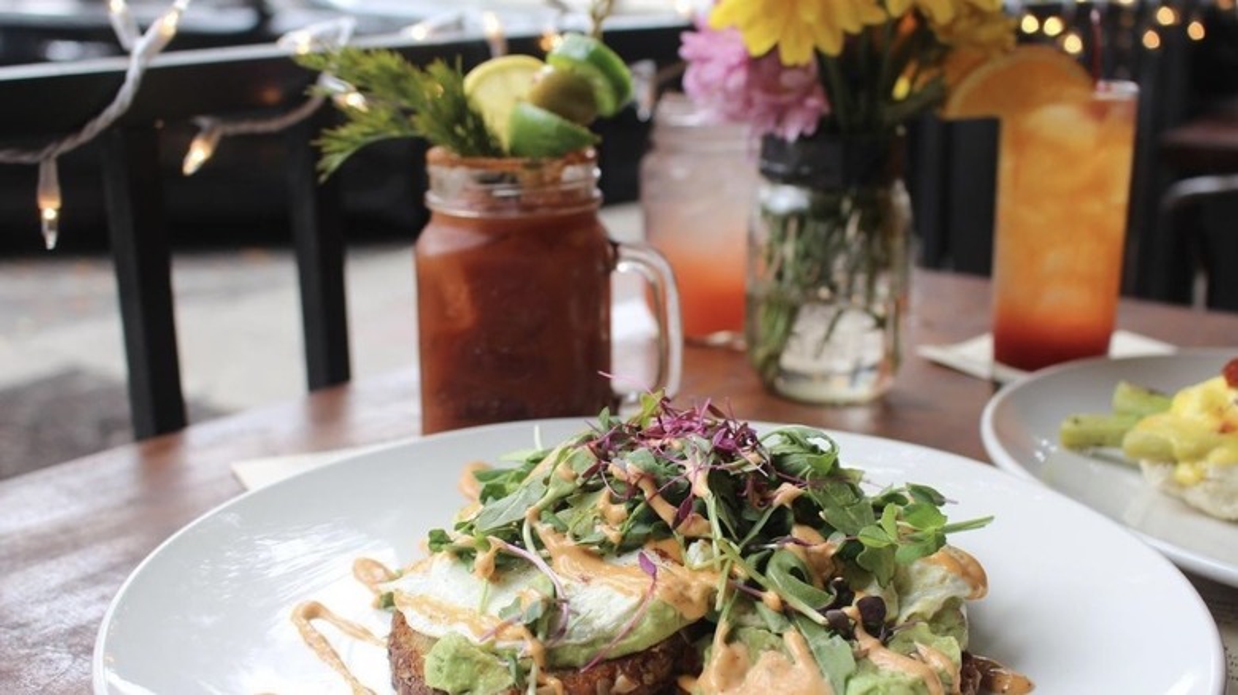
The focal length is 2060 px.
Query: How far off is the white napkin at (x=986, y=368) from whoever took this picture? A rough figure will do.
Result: 111 cm
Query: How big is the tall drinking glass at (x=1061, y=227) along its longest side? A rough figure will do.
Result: 15 cm
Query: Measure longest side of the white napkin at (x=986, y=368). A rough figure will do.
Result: 14 cm
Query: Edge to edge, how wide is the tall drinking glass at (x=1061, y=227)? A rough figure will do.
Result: 7 cm
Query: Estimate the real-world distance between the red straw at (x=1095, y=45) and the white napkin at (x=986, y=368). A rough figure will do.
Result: 18 cm
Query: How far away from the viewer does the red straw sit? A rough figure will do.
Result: 107 cm
